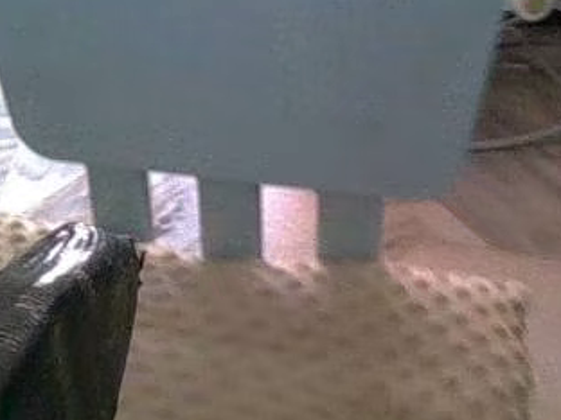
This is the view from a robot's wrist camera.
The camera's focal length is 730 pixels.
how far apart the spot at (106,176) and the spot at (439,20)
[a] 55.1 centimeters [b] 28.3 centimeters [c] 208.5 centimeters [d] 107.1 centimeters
[b]

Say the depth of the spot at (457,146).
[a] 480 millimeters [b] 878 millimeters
[a]

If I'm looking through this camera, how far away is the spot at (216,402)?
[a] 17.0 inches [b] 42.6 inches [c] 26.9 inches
[a]

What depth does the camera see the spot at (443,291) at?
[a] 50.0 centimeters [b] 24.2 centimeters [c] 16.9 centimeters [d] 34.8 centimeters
[a]

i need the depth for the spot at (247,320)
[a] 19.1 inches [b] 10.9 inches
[a]

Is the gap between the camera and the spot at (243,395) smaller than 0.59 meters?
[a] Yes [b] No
[a]

